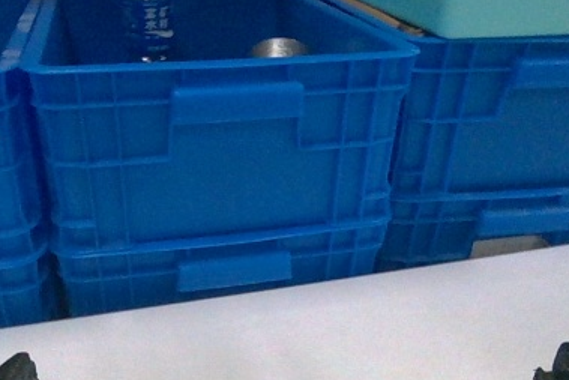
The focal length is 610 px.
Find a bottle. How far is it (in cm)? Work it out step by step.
Location: (149, 33)
Endpoints: (125, 9), (170, 4)
Span in the image = sqrt((170 - 125)**2 + (9 - 4)**2) = 45 px
Actual span ~ 5.5 cm
Distance = focal length * actual span / span in the image = 610 * 5.5 / 45 = 74.6 cm
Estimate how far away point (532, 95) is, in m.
0.586
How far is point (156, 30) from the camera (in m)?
0.749
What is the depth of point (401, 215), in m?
0.625
